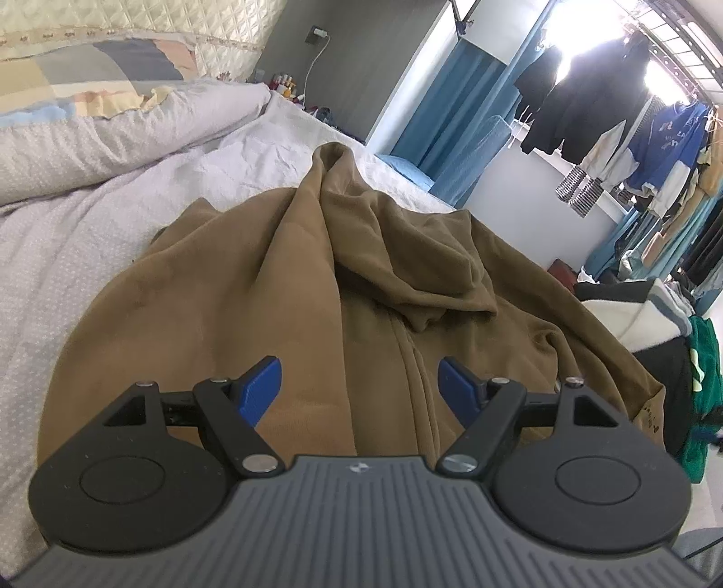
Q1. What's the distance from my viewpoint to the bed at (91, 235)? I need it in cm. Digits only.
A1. 24.6

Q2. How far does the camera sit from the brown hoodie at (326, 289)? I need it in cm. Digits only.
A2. 30.1

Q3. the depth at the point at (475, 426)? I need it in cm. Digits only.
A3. 7.3

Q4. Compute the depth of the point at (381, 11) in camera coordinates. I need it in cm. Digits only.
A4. 115.2

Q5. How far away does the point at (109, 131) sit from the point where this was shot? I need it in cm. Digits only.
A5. 30.9

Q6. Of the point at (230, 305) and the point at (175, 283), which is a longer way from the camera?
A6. point at (230, 305)

